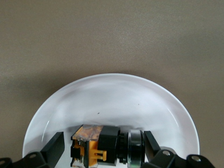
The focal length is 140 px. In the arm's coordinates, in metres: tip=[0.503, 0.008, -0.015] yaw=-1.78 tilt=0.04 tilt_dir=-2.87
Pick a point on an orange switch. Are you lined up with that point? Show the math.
Orange switch: at (105, 147)
Where the gripper would land: (103, 133)
Error right in the image: about 0.003 m
Error up in the image: about 0.010 m (measured in the arm's xy plane; from this camera angle, the point appears below the landing spot)
Image right, in the arm's axes = (cos(yaw), sin(yaw)) = (cos(-1.78), sin(-1.78)) = (-0.208, -0.978)
Image up, in the arm's axes = (-sin(yaw), cos(yaw)) = (0.978, -0.208)
Move = error right * image right + error up * image up = 0.003 * (-0.208, -0.978) + 0.010 * (0.978, -0.208) = (0.009, -0.005) m
Goal = tip + move = (0.503, 0.008) + (0.009, -0.005) = (0.512, 0.003) m
Distance to move = sqrt(0.009^2 + (-0.005)^2) = 0.010 m
Lined up (within 0.02 m)? 0.010 < 0.02, so yes
